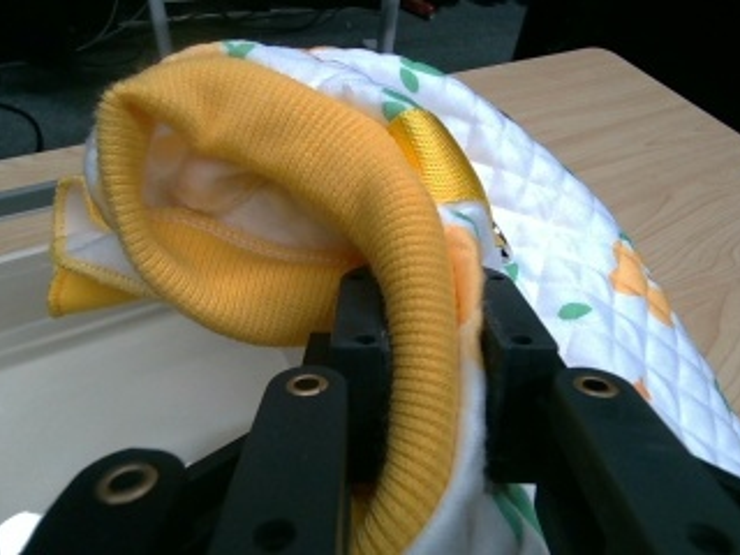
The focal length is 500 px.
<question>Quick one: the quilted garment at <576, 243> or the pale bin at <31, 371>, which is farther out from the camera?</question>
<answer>The pale bin.</answer>
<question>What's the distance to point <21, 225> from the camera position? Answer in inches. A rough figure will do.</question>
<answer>10 in.</answer>
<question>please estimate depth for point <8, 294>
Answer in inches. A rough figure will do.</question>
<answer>10 in.</answer>
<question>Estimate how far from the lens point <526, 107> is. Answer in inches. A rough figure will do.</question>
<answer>20 in.</answer>
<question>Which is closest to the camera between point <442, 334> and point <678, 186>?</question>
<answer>Point <442, 334>.</answer>
